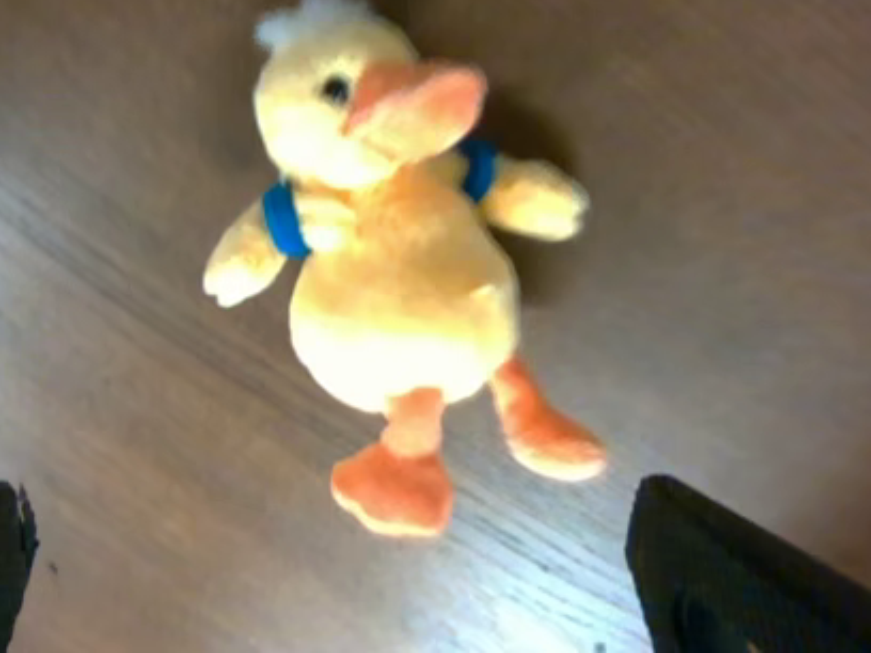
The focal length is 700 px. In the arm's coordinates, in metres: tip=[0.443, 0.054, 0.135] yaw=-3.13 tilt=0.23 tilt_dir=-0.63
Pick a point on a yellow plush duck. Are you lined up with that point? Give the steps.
Yellow plush duck: at (383, 203)
Going straight down, the gripper lands at: (394, 301)
Gap right in the image: about -0.006 m
Gap up in the image: about 0.022 m
Image right, in the arm's axes = (cos(yaw), sin(yaw)) = (cos(-3.13), sin(-3.13)) = (-1.000, -0.012)
Image up, in the arm's axes = (-sin(yaw), cos(yaw)) = (0.012, -1.000)
Move = gap right * image right + gap up * image up = -0.006 * (-1.000, -0.012) + 0.022 * (0.012, -1.000) = (0.006, -0.022) m
Target = tip + move = (0.443, 0.054) + (0.006, -0.022) = (0.449, 0.032) m
Distance to move = sqrt(0.006^2 + (-0.022)^2) = 0.023 m
Lined up (within 0.02 m)? 0.023 >= 0.02, so no
